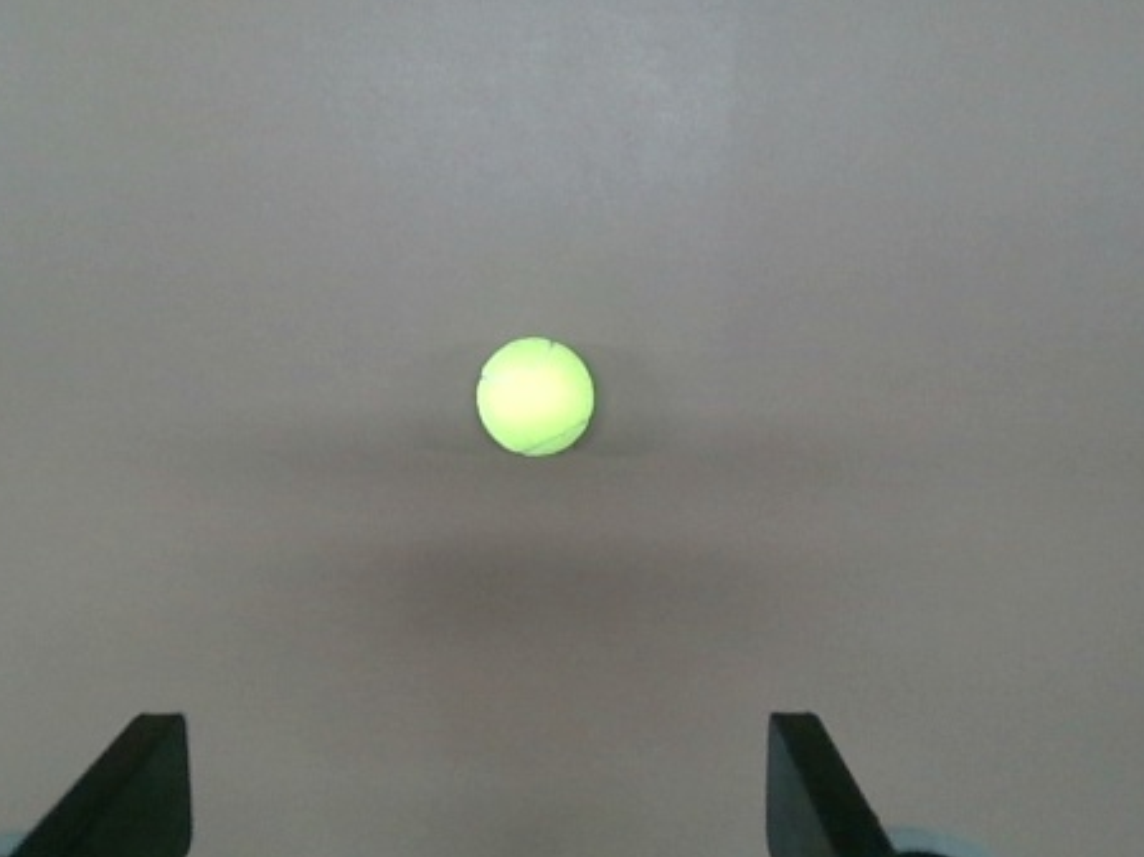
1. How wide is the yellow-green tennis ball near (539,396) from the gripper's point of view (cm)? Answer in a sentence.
The yellow-green tennis ball near (539,396) measures 6.3 cm across.
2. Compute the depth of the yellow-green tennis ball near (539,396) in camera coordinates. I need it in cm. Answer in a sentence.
The estimated depth of the yellow-green tennis ball near (539,396) from the camera is 53.3 cm.
